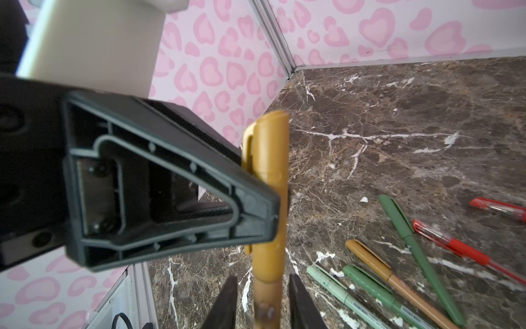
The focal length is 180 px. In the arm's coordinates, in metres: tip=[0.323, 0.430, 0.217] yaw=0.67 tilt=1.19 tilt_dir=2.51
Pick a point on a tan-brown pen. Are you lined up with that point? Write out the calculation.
Tan-brown pen: pixel (362, 251)
Spot straight below the gripper: (259, 270)
Offset right in the image ≈ 0.029 m
Offset up in the image ≈ 0.043 m
Image right, in the arm's axes = (cos(yaw), sin(yaw)) = (cos(0.67), sin(0.67)) = (0.784, 0.621)
Image up, in the arm's axes = (-sin(yaw), cos(yaw)) = (-0.621, 0.784)
Move = offset right · image right + offset up · image up = 0.029 · (0.784, 0.621) + 0.043 · (-0.621, 0.784) = (-0.004, 0.052) m
Goal = tip + move = (0.323, 0.430) + (-0.004, 0.052) = (0.319, 0.482) m
Distance to move = √((-0.004)² + 0.052²) = 0.052 m
Lined up (within 0.02 m)? 0.052 ≥ 0.02, so no
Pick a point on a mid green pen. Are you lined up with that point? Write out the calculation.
Mid green pen: pixel (404, 227)
Spot straight below the gripper: (259, 270)
Offset right in the image ≈ 0.085 m
Offset up in the image ≈ 0.063 m
Image right, in the arm's axes = (cos(yaw), sin(yaw)) = (cos(0.67), sin(0.67)) = (0.784, 0.621)
Image up, in the arm's axes = (-sin(yaw), cos(yaw)) = (-0.621, 0.784)
Move = offset right · image right + offset up · image up = 0.085 · (0.784, 0.621) + 0.063 · (-0.621, 0.784) = (0.028, 0.102) m
Goal = tip + move = (0.323, 0.430) + (0.028, 0.102) = (0.351, 0.532) m
Distance to move = √(0.028² + 0.102²) = 0.106 m
Lined up (within 0.02 m)? 0.106 ≥ 0.02, so no
